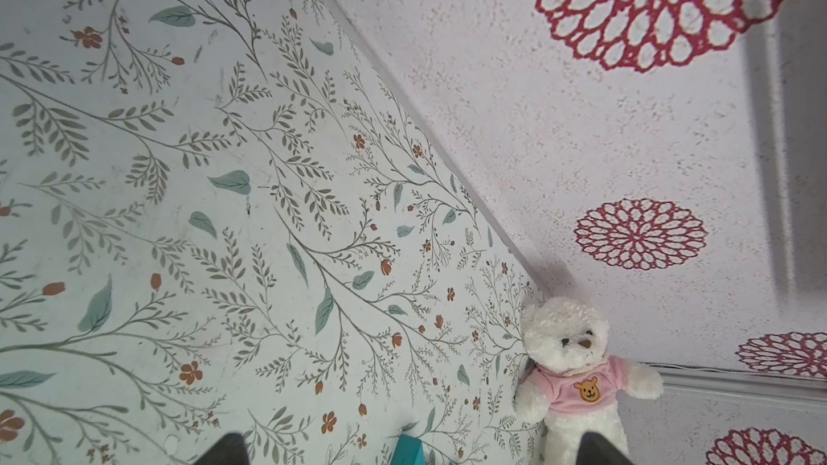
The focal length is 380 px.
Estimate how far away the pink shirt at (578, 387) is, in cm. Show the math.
Physical size ≈ 13.2 cm
Edges: (543, 392), (626, 381)
Size in the image = sqrt((626 - 543)^2 + (392 - 381)^2) = 84 px
Depth = focal length * physical size / size in the image = 380 * 13.2 / 84 = 59.7 cm
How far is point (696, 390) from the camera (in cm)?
82.0
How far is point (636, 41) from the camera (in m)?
0.363
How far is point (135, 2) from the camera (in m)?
0.269
